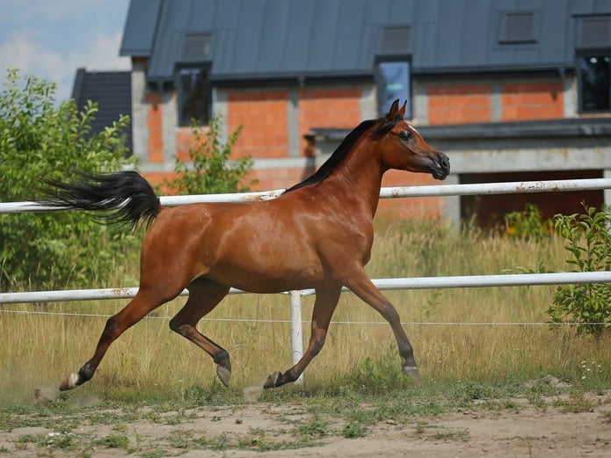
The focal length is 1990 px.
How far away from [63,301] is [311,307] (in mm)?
3095

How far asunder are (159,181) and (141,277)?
3996 centimetres

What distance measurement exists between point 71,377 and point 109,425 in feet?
4.39

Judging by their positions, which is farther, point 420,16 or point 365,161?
point 420,16

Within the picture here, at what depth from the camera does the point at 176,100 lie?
180ft

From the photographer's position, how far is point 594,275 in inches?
550

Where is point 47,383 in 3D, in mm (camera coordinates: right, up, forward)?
(-1925, -1157, 14891)

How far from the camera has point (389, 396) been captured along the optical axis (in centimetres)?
1354

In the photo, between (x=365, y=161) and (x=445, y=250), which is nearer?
(x=365, y=161)

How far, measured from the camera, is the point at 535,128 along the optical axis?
43258 mm

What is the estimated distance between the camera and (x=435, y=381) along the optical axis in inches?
567

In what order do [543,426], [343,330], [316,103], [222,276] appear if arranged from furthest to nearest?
[316,103], [343,330], [222,276], [543,426]

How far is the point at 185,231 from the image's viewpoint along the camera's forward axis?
1336 cm

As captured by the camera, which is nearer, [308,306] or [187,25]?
[308,306]

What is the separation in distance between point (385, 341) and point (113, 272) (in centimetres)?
608

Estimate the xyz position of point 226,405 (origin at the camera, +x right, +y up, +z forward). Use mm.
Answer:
(-534, -1194, 13461)

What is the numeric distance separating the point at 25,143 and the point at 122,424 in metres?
10.8

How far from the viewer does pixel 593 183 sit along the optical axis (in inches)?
554

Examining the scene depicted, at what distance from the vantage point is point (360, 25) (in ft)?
180

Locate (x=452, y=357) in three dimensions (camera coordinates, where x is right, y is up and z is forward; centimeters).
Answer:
(111, -97, 1508)

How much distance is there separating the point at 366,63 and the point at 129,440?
42.2 m

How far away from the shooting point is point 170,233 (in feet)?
43.9

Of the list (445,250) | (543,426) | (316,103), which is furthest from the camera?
(316,103)
